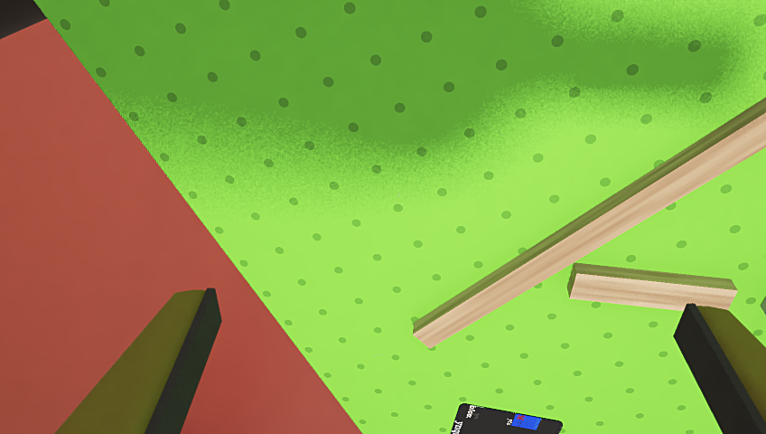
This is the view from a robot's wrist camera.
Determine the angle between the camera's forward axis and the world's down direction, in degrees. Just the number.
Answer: 34
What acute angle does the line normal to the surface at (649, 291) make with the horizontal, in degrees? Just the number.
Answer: 90
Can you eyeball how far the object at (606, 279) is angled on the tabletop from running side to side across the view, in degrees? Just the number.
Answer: 3
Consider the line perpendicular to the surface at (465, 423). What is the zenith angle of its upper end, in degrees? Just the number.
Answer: 0
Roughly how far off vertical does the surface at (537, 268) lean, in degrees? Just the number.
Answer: 90
